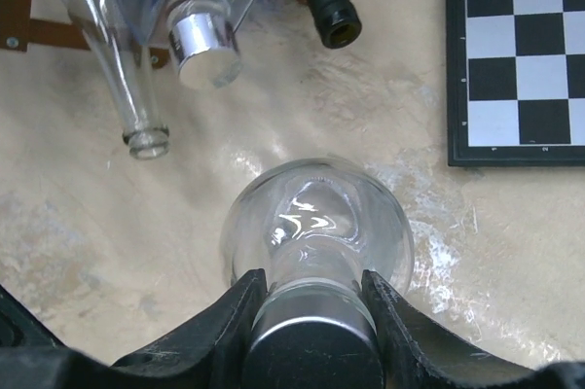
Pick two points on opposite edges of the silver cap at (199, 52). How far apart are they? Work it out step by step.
Actual span ≈ 3.2 cm
Opposite edges: (174, 59), (236, 42)
Span in the image = √((236 - 174)² + (59 - 42)²) = 64 px
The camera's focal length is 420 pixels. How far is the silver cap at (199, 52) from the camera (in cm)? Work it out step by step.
Distance from the camera = focal length · actual span / span in the image = 420 · 3.2 / 64 = 21.0 cm
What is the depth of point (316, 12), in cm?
27.9
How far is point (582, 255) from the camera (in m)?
0.306
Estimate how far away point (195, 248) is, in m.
0.353
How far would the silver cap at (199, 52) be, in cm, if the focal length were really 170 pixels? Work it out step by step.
Distance from the camera = focal length · actual span / span in the image = 170 · 3.2 / 64 = 8.5 cm
